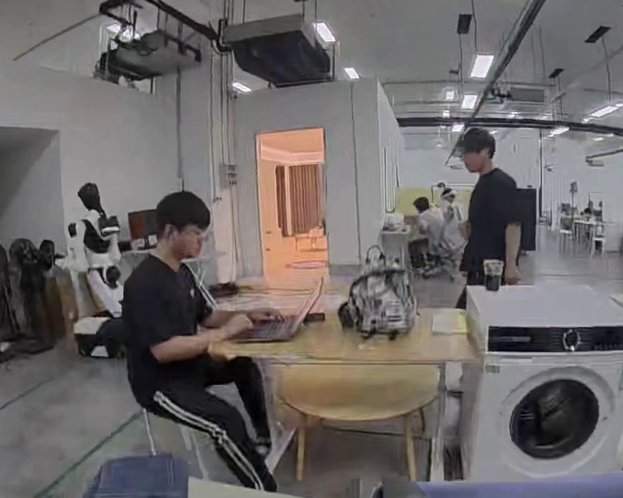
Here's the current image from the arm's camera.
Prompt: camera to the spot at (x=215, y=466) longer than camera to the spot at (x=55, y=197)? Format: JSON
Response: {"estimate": false}

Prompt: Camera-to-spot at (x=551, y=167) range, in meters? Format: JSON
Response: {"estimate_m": 7.00}

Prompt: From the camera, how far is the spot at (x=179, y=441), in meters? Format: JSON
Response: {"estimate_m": 1.88}

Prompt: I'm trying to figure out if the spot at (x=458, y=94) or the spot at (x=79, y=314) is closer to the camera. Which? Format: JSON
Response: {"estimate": "spot at (x=79, y=314)"}

